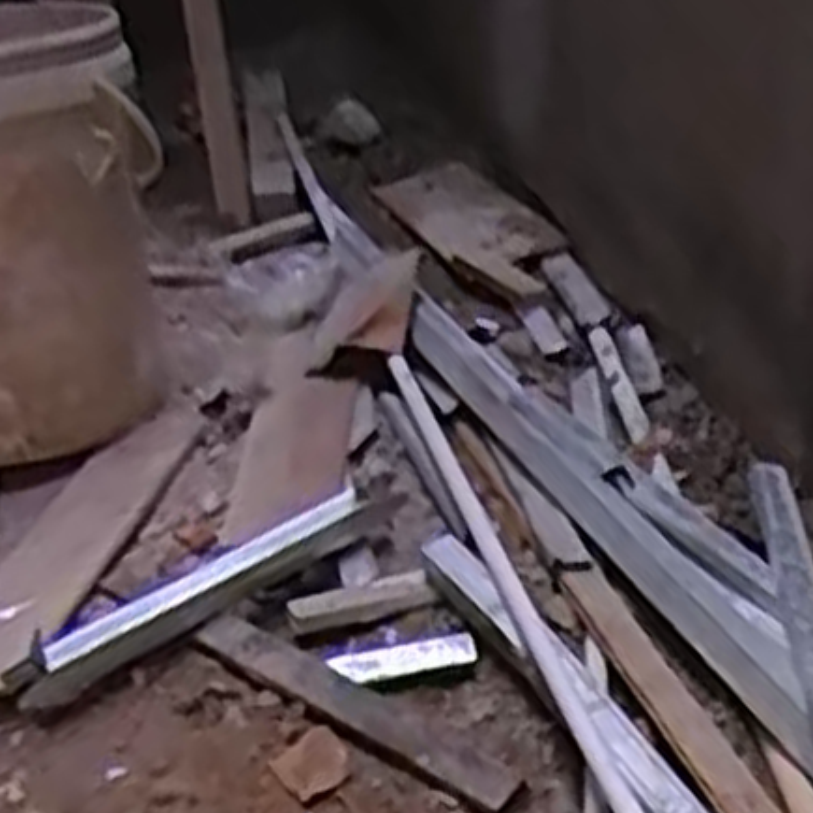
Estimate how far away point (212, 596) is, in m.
1.19
